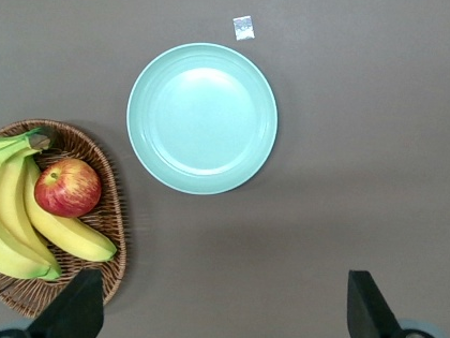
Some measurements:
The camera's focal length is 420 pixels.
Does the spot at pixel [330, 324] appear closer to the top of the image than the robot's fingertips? no
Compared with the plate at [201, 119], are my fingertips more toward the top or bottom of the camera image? bottom
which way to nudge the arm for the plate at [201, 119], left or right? left
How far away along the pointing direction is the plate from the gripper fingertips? 39.9 centimeters
